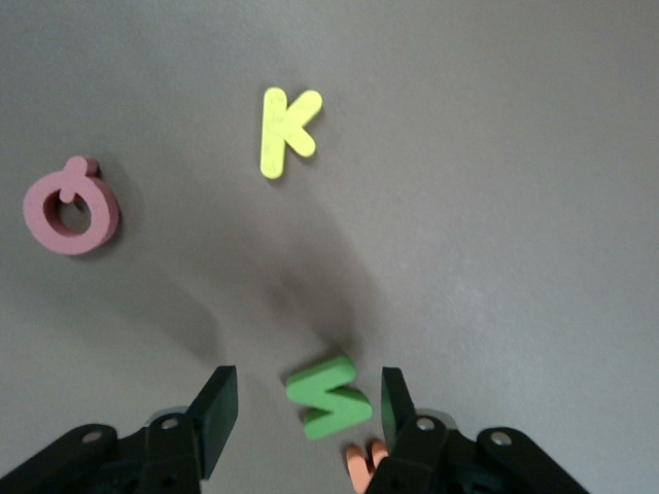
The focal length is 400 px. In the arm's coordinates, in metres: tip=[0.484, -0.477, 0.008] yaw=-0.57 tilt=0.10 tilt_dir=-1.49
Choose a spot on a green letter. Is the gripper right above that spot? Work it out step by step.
Green letter: pixel (330, 397)
Spot straight below the gripper: (307, 393)
Offset right in the picture ≈ 0.010 m
Offset up in the picture ≈ -0.002 m
Picture right, in the arm's axes = (cos(yaw), sin(yaw)) = (cos(-0.57), sin(-0.57)) = (0.842, -0.540)
Picture up, in the arm's axes = (-sin(yaw), cos(yaw)) = (0.540, 0.842)
Move = offset right × picture right + offset up × picture up = 0.010 × (0.842, -0.540) + (-0.002) × (0.540, 0.842) = (0.007, -0.007) m
Goal = tip + move = (0.484, -0.477) + (0.007, -0.007) = (0.491, -0.484) m
Distance to move = √(0.007² + (-0.007)²) = 0.010 m
Lined up (within 0.02 m)? 0.010 < 0.02, so yes
